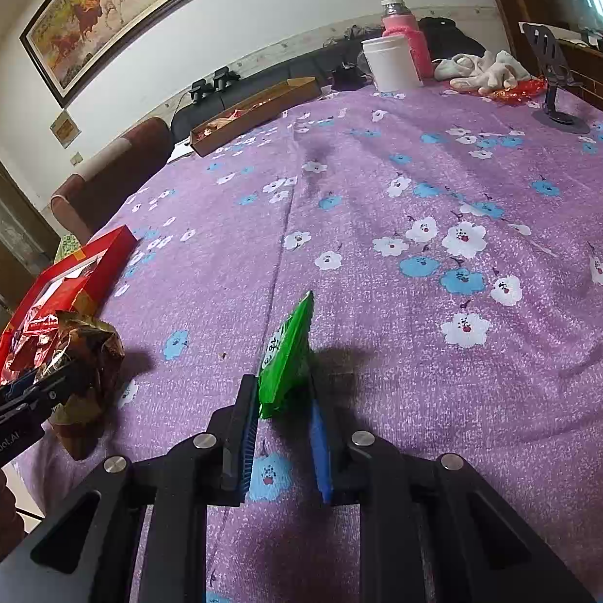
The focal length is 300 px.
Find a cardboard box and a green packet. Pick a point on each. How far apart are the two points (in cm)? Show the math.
Cardboard box: pixel (289, 93), depth ≈ 50.7 cm
Green packet: pixel (284, 365), depth ≈ 10.6 cm
Offset in the image plane ≈ 46.2 cm
Depth offset = 50.7 - 10.6 = 40.1 cm
Distance = sqrt(offset in the image plane^2 + depth offset^2) = sqrt(46.2^2 + 40.1^2) = 61.2 cm
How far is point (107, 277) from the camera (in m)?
0.313
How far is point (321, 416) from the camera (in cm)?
9.0
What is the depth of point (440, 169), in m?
0.196
